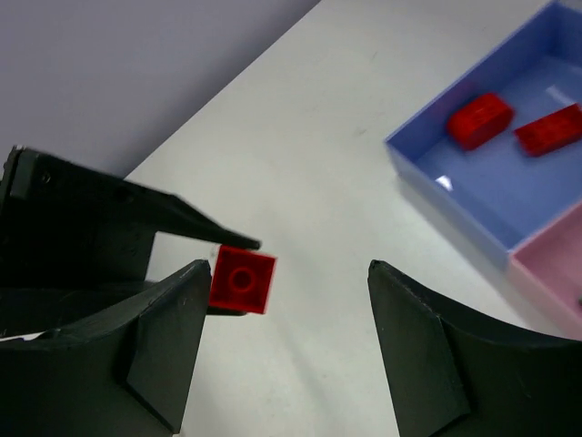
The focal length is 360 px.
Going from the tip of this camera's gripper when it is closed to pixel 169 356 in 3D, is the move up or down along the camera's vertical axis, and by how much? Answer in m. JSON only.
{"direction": "down", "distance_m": 0.019}

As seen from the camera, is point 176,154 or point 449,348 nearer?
point 449,348

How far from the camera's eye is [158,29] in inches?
23.05

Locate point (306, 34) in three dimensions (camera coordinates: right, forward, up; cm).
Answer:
(3.2, 62.3, 32.0)

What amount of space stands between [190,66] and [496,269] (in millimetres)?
588

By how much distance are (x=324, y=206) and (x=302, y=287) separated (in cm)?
10.9

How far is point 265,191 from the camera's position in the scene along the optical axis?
1.722 feet

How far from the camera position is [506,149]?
39.3cm

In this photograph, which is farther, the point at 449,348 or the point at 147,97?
the point at 147,97

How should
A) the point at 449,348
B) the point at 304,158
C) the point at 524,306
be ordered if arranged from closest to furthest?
the point at 449,348
the point at 524,306
the point at 304,158

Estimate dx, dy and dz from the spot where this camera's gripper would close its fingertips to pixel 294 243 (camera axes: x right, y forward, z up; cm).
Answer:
(0.8, 32.1, -1.4)

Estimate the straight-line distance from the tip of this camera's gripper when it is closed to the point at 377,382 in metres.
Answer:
0.277

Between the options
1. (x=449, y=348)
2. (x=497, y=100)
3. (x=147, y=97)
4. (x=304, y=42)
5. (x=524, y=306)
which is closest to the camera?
(x=449, y=348)

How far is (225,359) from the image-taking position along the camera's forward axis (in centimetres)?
44.9

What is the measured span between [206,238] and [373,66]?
44.0cm

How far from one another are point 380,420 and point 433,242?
19.0 centimetres

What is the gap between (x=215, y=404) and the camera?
1.416 ft

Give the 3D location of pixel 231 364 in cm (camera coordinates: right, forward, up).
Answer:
(-7.0, 44.3, -18.3)

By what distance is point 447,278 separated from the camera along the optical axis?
0.373 meters

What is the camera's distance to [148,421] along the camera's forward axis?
87 millimetres

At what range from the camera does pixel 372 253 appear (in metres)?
0.419

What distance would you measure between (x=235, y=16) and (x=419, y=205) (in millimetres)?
472

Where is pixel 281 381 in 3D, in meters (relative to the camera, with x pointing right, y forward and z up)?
(-0.007, 0.408, -0.187)

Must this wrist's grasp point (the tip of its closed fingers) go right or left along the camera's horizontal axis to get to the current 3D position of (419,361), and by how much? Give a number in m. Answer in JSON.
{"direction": "right", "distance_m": 0.033}

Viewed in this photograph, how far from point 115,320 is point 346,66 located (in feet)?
1.802

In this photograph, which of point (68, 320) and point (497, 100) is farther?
point (497, 100)

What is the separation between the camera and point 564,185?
35.5 centimetres
